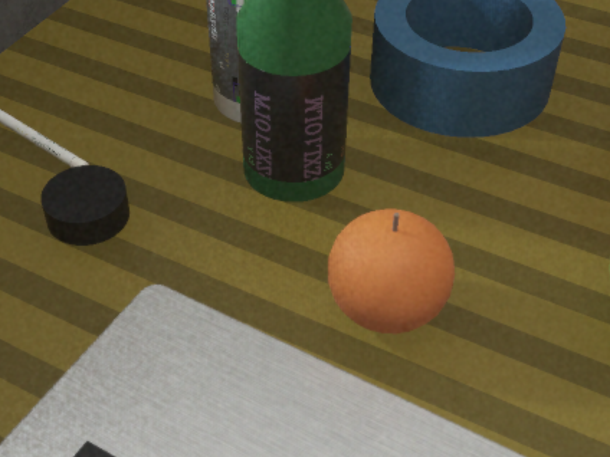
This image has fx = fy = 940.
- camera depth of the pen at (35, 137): 55.9 centimeters
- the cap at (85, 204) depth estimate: 50.2 centimeters
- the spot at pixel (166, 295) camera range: 46.5 centimeters
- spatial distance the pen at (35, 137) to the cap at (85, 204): 8.3 centimeters
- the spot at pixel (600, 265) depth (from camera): 49.9 centimeters
